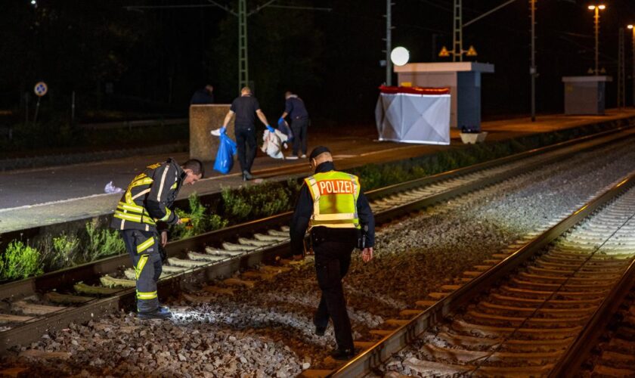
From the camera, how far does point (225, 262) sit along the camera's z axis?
11.2m

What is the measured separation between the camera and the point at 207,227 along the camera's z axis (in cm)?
1483

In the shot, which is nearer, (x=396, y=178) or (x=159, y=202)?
(x=159, y=202)

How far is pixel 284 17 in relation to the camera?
49.4 metres

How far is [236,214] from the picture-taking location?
52.9 feet

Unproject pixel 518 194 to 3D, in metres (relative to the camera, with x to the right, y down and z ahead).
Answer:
(4.24, 0.12, 19.58)

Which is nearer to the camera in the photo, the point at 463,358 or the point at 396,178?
the point at 463,358

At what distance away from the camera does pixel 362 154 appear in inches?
1064

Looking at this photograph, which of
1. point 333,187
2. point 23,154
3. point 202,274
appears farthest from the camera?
point 23,154

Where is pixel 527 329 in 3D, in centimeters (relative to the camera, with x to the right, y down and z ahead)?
(194, 130, 860)

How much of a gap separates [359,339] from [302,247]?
142cm

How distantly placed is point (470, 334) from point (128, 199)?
336 cm

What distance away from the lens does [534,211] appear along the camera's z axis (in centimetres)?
1697

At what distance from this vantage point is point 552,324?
28.9 feet

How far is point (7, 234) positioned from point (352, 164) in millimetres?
12467

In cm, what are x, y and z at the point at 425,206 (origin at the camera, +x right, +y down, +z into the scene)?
(202, 32, 1745)

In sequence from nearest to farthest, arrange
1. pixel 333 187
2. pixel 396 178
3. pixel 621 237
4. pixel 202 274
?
1. pixel 333 187
2. pixel 202 274
3. pixel 621 237
4. pixel 396 178

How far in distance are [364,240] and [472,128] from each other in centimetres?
2584

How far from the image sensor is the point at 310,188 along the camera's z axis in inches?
279

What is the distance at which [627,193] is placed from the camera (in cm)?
1991

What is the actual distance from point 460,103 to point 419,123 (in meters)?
10.6

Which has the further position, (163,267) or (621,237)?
(621,237)

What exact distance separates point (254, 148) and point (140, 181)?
33.2 feet
